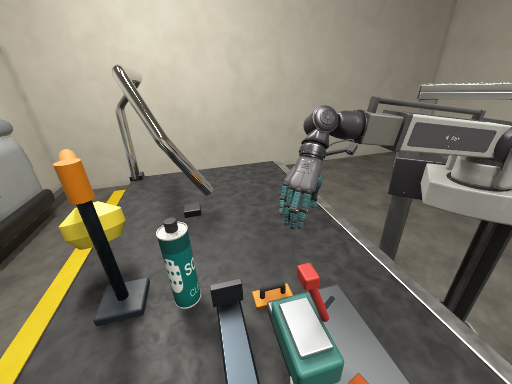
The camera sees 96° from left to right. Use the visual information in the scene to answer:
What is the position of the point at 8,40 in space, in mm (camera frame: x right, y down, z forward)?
(-2732, -1673, 2551)

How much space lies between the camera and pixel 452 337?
501mm

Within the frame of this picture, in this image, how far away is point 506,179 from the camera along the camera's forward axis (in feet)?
2.09

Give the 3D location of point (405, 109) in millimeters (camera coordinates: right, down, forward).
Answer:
(2725, -1504, 4212)

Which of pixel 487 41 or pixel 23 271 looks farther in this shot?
pixel 487 41

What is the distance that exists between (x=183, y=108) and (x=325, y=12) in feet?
7.86

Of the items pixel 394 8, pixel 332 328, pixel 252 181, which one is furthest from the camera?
pixel 394 8

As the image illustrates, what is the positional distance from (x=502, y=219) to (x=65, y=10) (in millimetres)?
3999

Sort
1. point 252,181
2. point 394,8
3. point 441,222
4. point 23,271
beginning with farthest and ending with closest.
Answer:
1. point 394,8
2. point 441,222
3. point 23,271
4. point 252,181

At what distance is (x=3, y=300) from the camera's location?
1.69 m

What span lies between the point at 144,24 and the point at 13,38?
1.39 meters

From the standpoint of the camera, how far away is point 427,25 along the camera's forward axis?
366.4cm

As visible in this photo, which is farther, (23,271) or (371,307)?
(23,271)

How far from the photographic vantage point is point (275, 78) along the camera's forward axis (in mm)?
3422

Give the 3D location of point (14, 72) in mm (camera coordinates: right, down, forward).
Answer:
(-2794, -1382, 2673)

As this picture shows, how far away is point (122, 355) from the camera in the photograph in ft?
1.62

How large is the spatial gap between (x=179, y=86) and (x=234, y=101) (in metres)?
0.78

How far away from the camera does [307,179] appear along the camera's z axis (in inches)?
20.43

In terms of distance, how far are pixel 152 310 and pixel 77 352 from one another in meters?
0.16

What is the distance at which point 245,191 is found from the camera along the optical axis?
3.892 feet

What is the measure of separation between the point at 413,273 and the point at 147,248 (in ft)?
6.27

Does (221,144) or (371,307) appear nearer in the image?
(371,307)

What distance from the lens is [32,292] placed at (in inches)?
68.68
